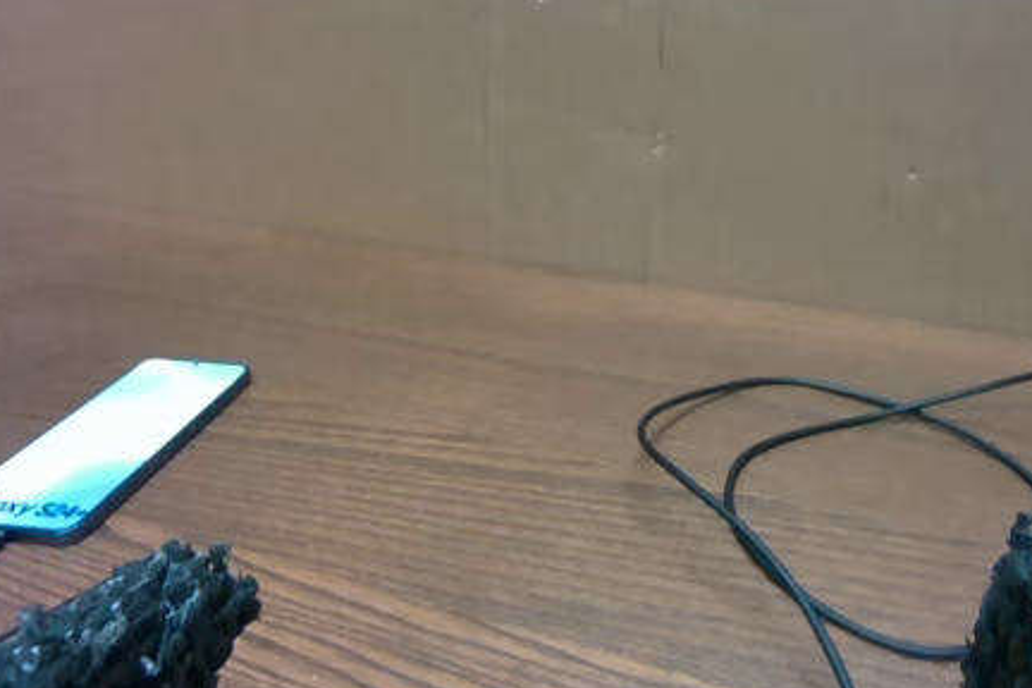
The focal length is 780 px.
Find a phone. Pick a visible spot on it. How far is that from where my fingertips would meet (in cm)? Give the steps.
Where the fingertips would meet: pixel (610, 589), depth ≈ 9.5 cm
Phone: pixel (75, 474), depth ≈ 39.4 cm
Forward = object depth - fingertip depth = 39.4 - 9.5 = 29.9 cm
Right of the fingertips ≈ -27.5 cm
Down from the fingertips ≈ 5.2 cm
Distance = √(forward² + right² + down²) = √(29.9² + (-27.5)² + 5.2²) = 41.0 cm
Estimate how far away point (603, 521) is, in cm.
38.7
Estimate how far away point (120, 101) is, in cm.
77.1
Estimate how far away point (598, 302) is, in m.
0.625
